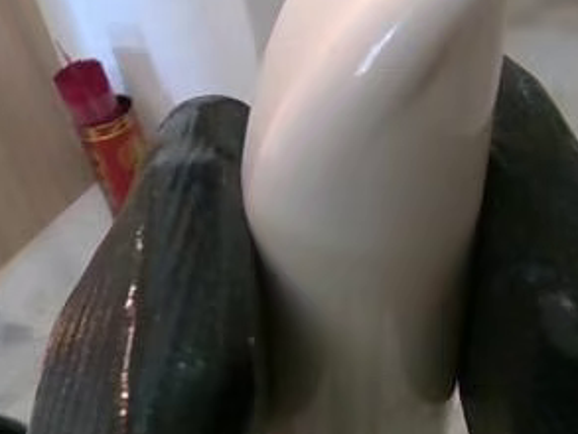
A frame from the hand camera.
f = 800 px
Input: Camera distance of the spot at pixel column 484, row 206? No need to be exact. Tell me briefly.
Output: 3 in or so.
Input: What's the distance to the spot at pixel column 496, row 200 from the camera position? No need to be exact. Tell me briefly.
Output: 3 in, roughly.
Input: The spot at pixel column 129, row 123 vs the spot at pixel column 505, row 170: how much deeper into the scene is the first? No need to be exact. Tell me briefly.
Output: 45 in, approximately.
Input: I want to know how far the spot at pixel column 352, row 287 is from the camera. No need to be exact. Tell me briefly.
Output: 3 in or so.
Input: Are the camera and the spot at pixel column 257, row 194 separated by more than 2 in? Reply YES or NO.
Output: YES
